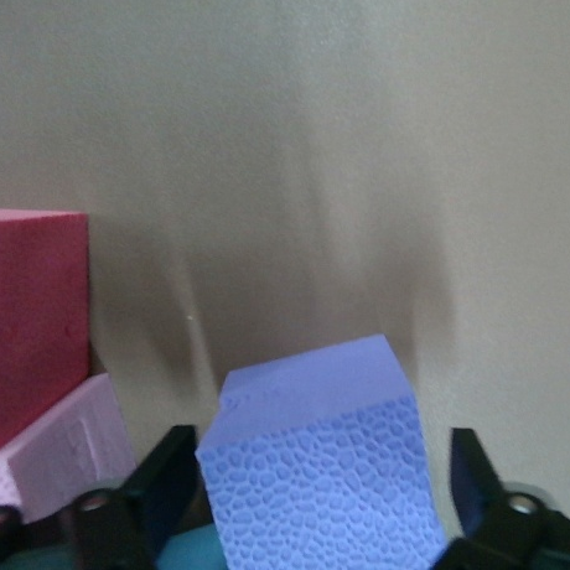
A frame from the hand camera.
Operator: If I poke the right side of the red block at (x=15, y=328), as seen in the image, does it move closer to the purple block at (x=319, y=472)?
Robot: no
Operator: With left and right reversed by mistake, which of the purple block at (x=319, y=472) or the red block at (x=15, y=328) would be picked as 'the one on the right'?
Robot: the red block
